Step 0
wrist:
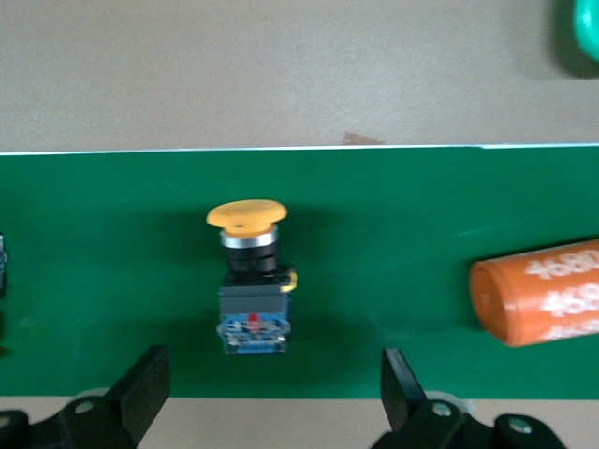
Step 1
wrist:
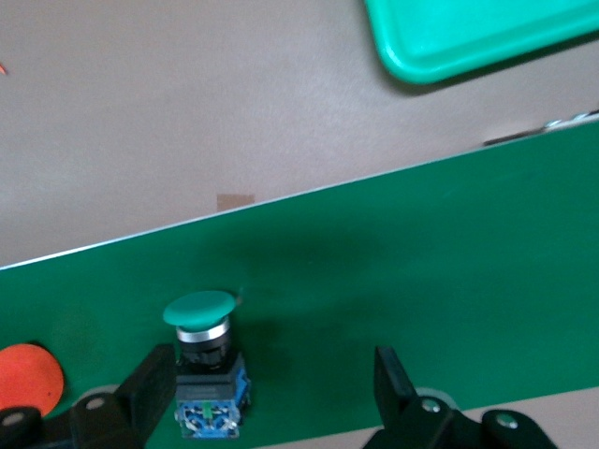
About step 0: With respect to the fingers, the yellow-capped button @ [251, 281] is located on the left.
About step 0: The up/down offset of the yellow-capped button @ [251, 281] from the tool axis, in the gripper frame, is three centimetres up.
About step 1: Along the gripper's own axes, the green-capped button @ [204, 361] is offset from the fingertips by four centimetres left, one centimetre down and two centimetres forward.
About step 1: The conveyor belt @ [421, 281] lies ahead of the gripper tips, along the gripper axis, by four centimetres.
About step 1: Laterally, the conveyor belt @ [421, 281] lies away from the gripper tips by eight centimetres right.
